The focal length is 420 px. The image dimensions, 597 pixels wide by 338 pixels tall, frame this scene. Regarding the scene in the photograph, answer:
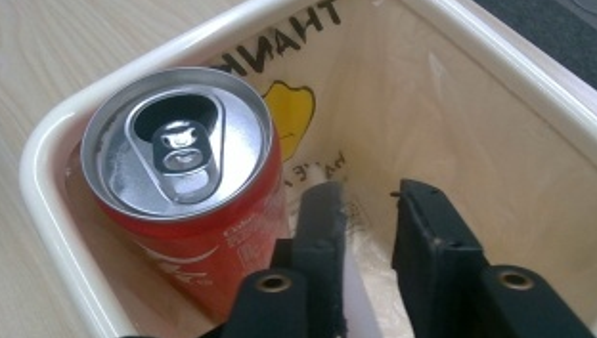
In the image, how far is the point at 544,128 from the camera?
14.6 cm

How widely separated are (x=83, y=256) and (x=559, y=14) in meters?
1.613

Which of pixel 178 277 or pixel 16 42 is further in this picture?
pixel 16 42

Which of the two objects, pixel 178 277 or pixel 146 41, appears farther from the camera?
pixel 146 41

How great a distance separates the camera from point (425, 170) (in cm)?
21.8

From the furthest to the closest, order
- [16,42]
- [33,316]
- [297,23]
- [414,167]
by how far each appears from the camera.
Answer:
[16,42] > [33,316] > [414,167] > [297,23]

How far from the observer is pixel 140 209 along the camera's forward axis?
11.3cm

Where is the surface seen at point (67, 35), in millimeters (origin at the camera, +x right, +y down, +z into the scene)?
(-185, -108, 353)

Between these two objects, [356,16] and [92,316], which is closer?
[92,316]

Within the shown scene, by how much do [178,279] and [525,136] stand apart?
0.140 m

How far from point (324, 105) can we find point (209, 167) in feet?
0.399

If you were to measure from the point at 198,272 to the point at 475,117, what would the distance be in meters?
0.126

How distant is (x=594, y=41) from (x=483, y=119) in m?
1.452

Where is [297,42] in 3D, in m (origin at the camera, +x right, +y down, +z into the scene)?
(0.000, -0.054, 0.182)

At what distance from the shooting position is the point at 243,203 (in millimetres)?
117

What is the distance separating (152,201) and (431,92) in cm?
12.9

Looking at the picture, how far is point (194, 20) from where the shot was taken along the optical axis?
0.363 metres

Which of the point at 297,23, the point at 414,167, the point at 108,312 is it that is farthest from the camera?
the point at 414,167

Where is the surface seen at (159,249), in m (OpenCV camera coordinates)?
(-0.041, 0.024, 0.126)

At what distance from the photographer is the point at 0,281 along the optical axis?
0.839 feet

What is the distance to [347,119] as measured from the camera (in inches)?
9.39

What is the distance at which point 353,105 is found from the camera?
0.230 metres

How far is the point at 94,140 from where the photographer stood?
0.407ft
